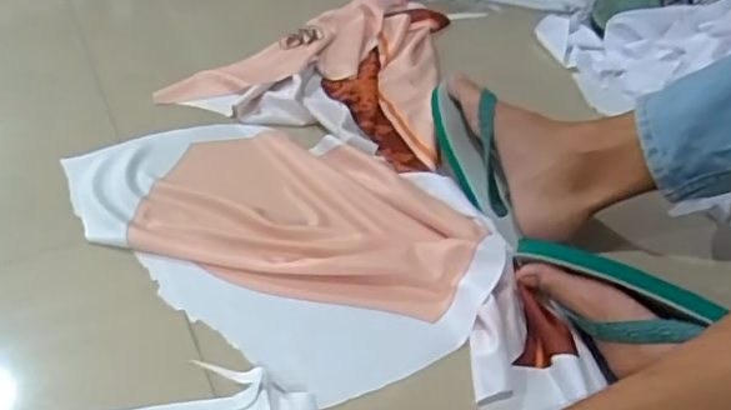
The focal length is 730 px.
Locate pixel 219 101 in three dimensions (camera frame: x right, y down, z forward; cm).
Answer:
(-18.8, -13.1, 93.1)

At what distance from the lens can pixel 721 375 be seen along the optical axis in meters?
0.377

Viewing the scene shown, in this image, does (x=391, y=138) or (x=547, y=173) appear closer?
(x=547, y=173)

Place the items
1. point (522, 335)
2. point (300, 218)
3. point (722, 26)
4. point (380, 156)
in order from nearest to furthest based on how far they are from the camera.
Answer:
point (522, 335)
point (300, 218)
point (380, 156)
point (722, 26)

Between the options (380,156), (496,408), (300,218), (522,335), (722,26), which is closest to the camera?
(496,408)

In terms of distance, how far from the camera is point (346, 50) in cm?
103.2

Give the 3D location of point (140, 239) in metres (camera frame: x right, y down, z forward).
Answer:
(-0.216, 0.033, 0.695)

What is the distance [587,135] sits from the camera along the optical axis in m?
0.692

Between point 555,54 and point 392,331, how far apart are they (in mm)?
634

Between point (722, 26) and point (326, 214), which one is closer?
point (326, 214)

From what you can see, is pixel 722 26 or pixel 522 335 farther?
pixel 722 26

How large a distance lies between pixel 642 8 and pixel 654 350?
0.681 m

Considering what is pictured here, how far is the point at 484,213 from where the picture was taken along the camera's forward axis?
73.5 cm

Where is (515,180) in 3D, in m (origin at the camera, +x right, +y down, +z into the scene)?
(0.142, -0.023, 0.700)

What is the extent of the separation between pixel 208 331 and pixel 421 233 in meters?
0.222

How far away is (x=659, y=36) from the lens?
108.0 centimetres

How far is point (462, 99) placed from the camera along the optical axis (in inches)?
31.84

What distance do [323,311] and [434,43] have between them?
0.593 metres

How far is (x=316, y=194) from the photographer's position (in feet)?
2.501

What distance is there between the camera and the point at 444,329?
0.629 m

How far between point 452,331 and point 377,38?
0.567 meters

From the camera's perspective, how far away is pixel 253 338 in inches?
24.02

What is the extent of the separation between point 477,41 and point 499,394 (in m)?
0.706
